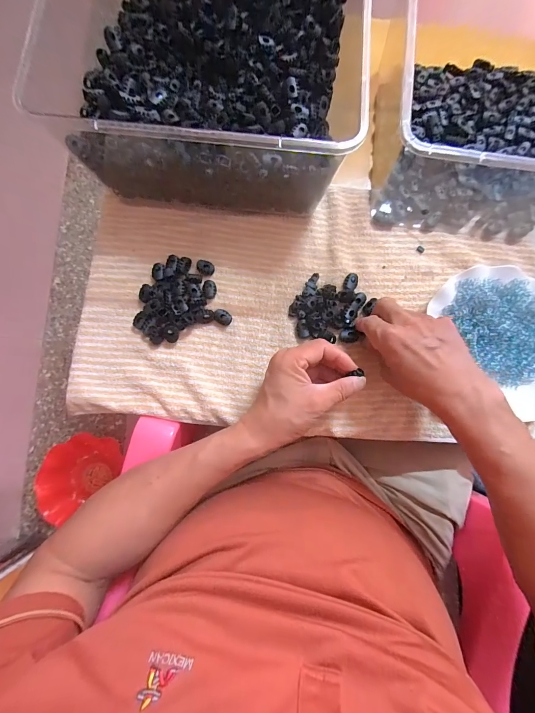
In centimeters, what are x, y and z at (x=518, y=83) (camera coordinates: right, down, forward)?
(34.3, -37.3, 43.1)

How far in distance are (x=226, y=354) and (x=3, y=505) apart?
1.553 m

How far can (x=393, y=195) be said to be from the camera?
1.332 ft

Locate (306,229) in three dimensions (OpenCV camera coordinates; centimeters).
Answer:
(5.0, -16.4, 40.8)

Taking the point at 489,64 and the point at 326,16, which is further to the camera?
the point at 489,64

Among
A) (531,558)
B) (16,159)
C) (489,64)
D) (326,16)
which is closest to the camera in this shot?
(531,558)

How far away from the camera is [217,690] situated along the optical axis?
184 millimetres

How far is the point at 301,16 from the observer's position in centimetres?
35.4

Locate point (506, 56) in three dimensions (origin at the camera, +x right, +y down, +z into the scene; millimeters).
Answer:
(332, -418, 440)

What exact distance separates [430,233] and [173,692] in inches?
19.68

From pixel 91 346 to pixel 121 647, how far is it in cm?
29.1

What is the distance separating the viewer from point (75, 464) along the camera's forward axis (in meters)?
0.801

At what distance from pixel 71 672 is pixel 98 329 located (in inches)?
12.16

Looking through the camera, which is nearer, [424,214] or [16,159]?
[424,214]

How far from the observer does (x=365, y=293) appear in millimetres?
398

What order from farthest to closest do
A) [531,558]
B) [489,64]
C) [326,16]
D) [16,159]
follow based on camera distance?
[16,159] → [489,64] → [326,16] → [531,558]

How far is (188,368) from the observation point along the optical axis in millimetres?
378

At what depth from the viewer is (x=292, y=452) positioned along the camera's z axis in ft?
1.396

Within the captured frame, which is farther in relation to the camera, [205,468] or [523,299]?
[523,299]

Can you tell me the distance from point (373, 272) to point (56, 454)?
2.731 feet

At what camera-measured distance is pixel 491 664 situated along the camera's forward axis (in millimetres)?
366

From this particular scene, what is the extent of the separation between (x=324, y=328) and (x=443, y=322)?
0.413 feet

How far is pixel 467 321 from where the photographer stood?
0.372 meters
